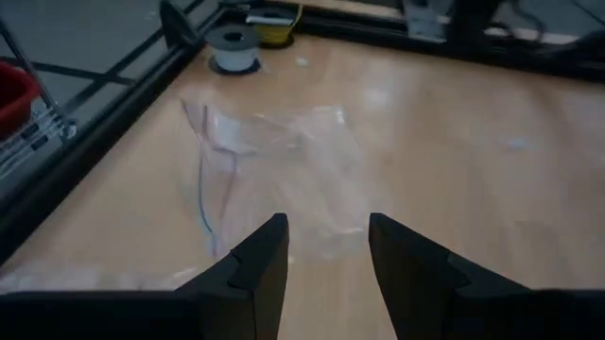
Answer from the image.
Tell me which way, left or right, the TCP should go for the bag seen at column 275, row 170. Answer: Left.
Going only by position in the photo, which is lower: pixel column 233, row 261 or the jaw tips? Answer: In the photo, pixel column 233, row 261 appears lower than the jaw tips.
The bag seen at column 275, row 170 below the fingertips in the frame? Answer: No.
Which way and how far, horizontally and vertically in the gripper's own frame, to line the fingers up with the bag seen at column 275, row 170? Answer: It's 0.037 m to the left and 0.036 m down.
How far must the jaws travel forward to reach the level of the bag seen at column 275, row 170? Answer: The bag seen at column 275, row 170 is 0.161 m ahead.
